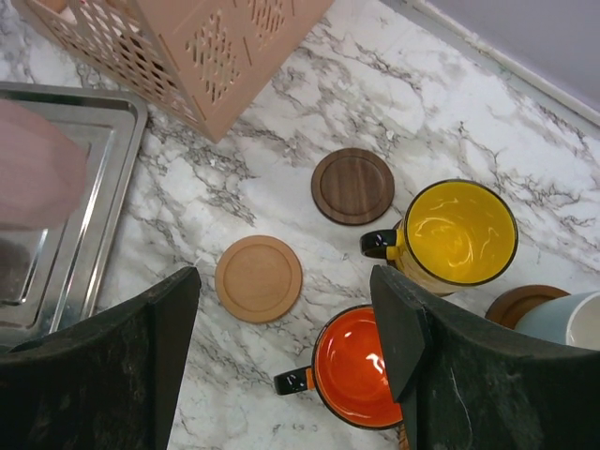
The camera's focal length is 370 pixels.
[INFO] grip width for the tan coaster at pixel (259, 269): 3 in
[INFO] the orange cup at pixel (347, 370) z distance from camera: 13 in
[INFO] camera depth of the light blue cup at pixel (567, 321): 10 in
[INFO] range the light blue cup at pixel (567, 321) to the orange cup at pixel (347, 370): 7 in
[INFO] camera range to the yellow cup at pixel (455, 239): 14 in
